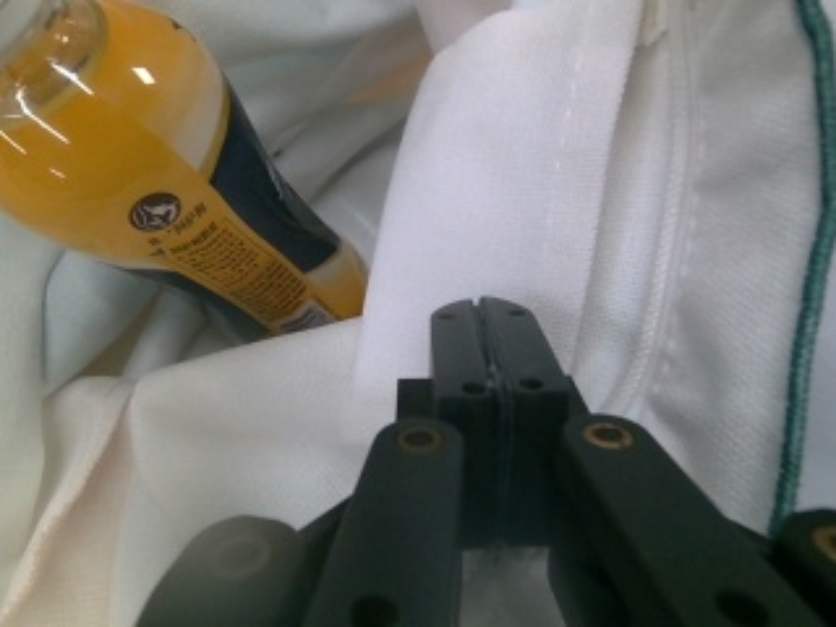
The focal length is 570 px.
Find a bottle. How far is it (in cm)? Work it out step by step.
Position in the image: (118, 158)
Edges: (27, 223), (222, 79)
Size in pixels = √((222 − 27)² + (223 − 79)²) = 242 px
True size ≈ 5.3 cm
Depth = focal length × true size / size in pixels = 570 × 5.3 / 242 = 12.5 cm
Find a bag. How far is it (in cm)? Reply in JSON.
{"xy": [589, 144], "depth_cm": 12.1}
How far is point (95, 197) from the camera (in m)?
0.117
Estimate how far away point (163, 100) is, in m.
0.117
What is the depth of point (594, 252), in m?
0.105
